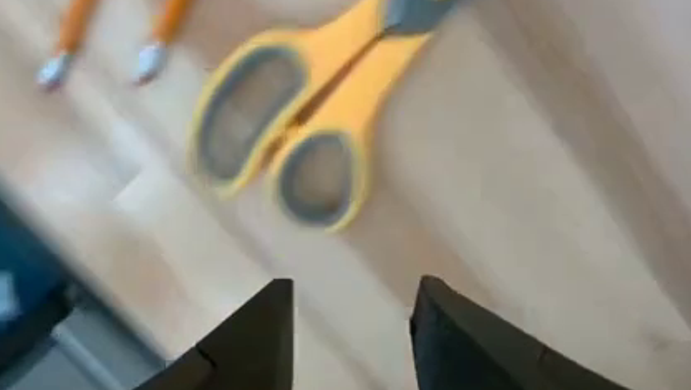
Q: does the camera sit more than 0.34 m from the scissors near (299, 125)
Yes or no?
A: no
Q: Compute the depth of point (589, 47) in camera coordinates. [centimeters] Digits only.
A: 17.5
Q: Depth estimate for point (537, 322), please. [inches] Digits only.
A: 9.0
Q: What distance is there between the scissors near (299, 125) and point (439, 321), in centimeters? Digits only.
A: 13.4
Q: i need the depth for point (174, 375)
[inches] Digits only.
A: 2.5
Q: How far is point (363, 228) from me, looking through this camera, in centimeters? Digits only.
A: 22.7
